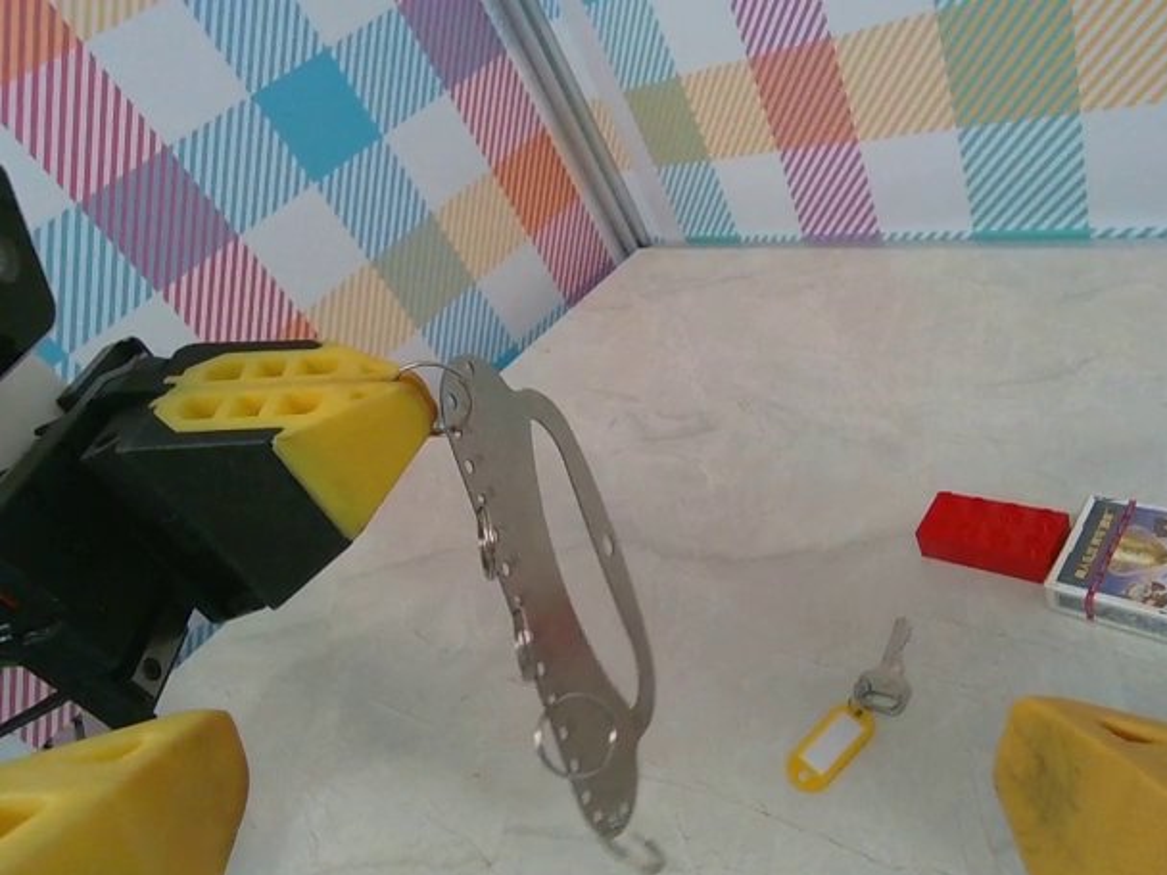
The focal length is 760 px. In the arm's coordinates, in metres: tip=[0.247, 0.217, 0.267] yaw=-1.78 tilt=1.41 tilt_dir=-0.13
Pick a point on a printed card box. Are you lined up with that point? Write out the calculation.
Printed card box: at (1148, 563)
Where the gripper would land, going straight down: below the image
Offset right in the image ≈ 0.150 m
Offset up in the image ≈ 0.183 m
Image right, in the arm's axes = (cos(yaw), sin(yaw)) = (cos(-1.78), sin(-1.78)) = (-0.208, -0.978)
Image up, in the arm's axes = (-sin(yaw), cos(yaw)) = (0.978, -0.208)
Move = offset right · image right + offset up · image up = 0.150 · (-0.208, -0.978) + 0.183 · (0.978, -0.208) = (0.148, -0.185) m
Goal = tip + move = (0.247, 0.217) + (0.148, -0.185) = (0.395, 0.032) m
Distance to move = √(0.148² + (-0.185)²) = 0.237 m
Lined up (within 0.02 m)? 0.237 ≥ 0.02, so no
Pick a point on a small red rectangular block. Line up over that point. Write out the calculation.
Small red rectangular block: at (991, 536)
Where the gripper would land, going straight down: below the image
Offset right in the image ≈ 0.101 m
Offset up in the image ≈ 0.224 m
Image right, in the arm's axes = (cos(yaw), sin(yaw)) = (cos(-1.78), sin(-1.78)) = (-0.208, -0.978)
Image up, in the arm's axes = (-sin(yaw), cos(yaw)) = (0.978, -0.208)
Move = offset right · image right + offset up · image up = 0.101 · (-0.208, -0.978) + 0.224 · (0.978, -0.208) = (0.198, -0.145) m
Goal = tip + move = (0.247, 0.217) + (0.198, -0.145) = (0.445, 0.072) m
Distance to move = √(0.198² + (-0.145)²) = 0.245 m
Lined up before moving (within 0.02 m)? 0.245 ≥ 0.02, so no
